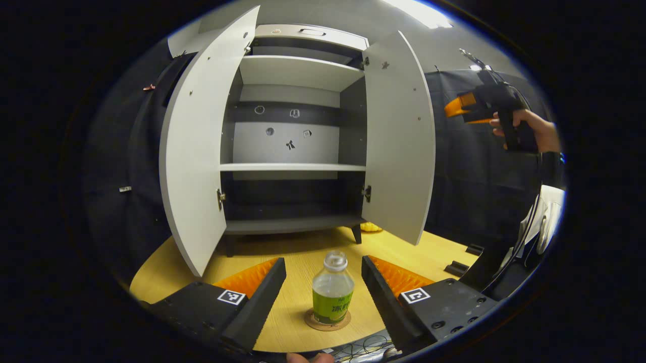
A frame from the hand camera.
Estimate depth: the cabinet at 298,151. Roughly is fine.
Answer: approx. 72 centimeters
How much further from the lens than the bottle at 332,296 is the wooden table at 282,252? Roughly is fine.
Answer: approx. 33 centimeters
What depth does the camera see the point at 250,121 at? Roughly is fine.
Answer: approx. 61 centimeters
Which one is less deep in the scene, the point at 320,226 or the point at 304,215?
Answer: the point at 320,226
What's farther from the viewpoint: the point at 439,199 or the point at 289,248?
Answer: the point at 439,199
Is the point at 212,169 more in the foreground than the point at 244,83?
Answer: yes
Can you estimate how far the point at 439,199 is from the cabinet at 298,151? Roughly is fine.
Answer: approx. 120 centimeters
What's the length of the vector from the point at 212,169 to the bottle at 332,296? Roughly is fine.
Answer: approx. 38 centimeters
